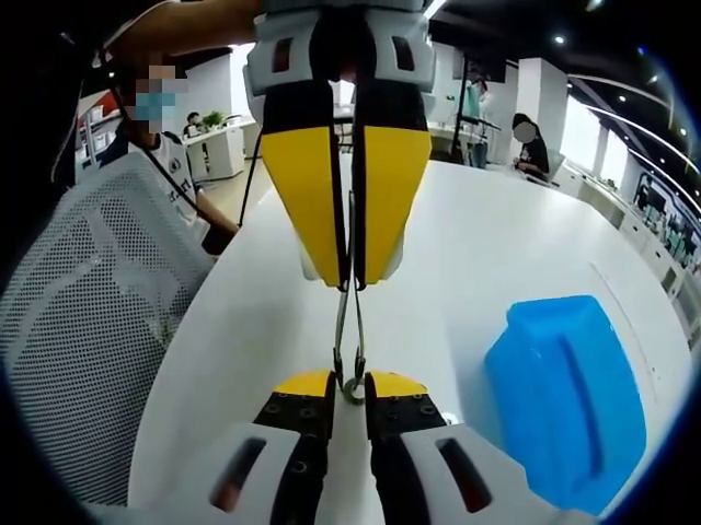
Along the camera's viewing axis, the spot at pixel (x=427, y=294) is 7.7 in out.
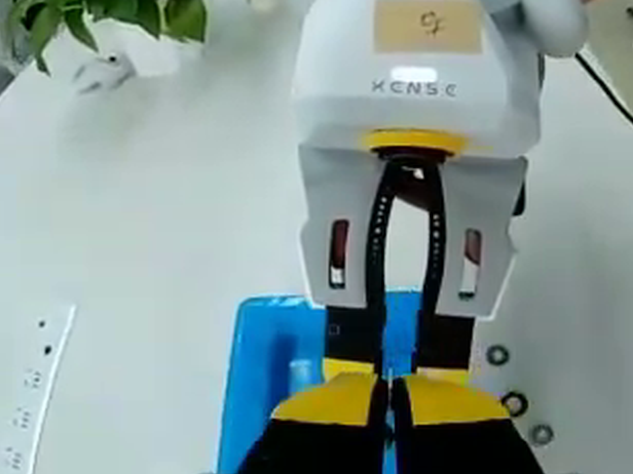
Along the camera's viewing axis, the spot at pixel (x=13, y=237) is 18.0 in out.
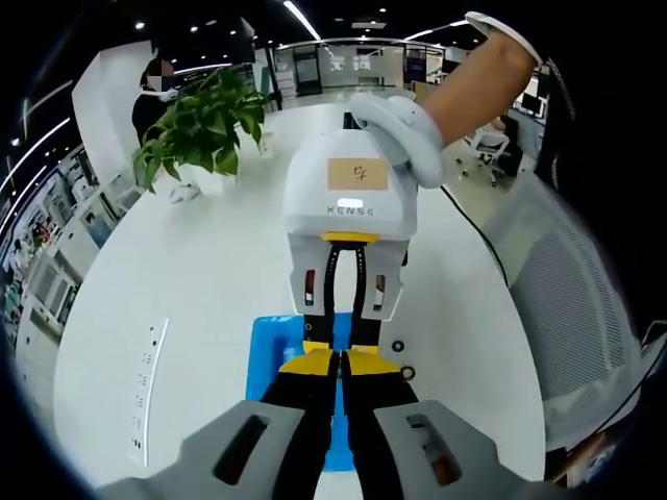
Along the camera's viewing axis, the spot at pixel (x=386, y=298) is 6.0 in out.
